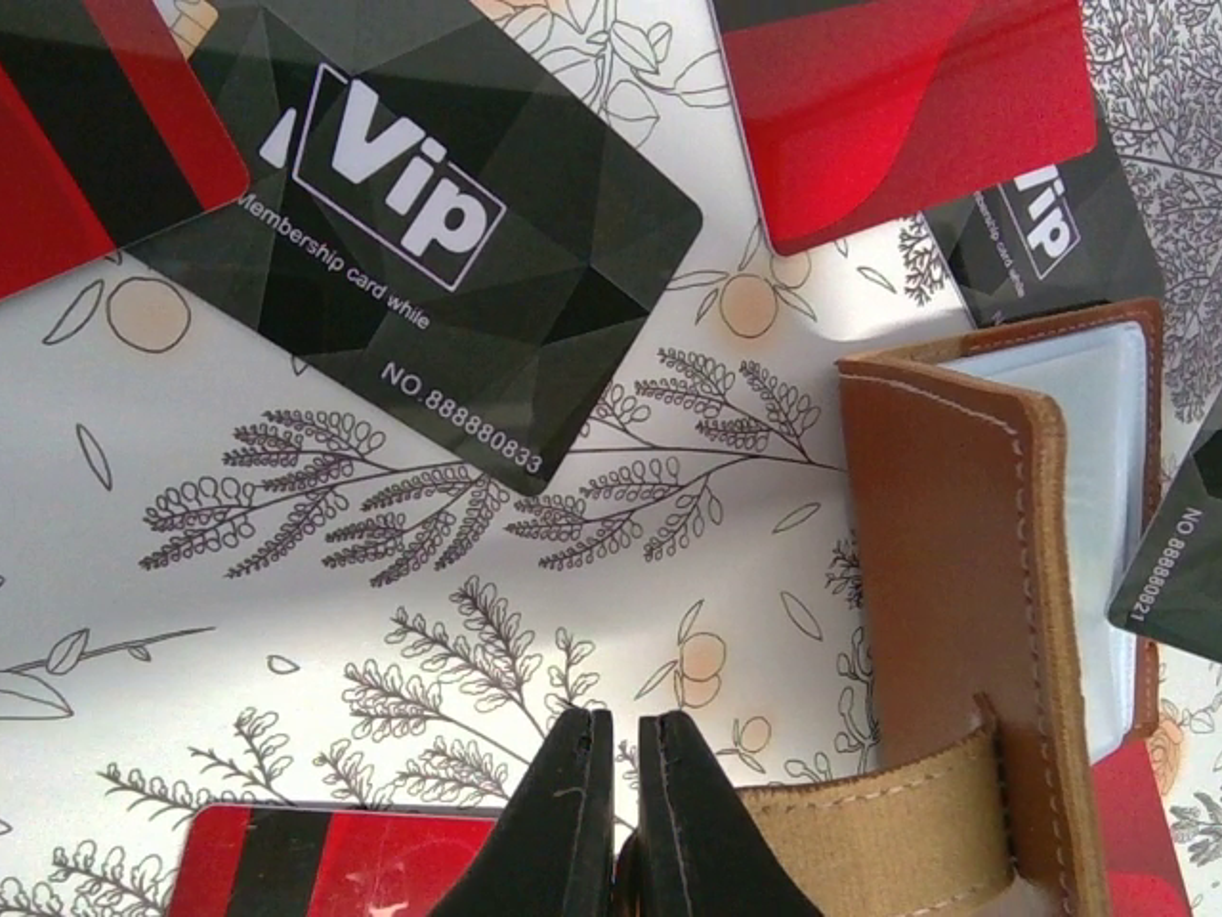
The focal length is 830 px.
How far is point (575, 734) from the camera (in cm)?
8.4
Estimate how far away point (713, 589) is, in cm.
14.3
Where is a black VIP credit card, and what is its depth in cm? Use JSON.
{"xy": [455, 237], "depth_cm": 11.6}
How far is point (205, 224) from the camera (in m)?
0.102
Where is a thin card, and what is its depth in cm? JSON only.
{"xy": [54, 144], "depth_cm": 9.5}
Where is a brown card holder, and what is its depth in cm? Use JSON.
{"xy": [961, 831], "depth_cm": 10.4}
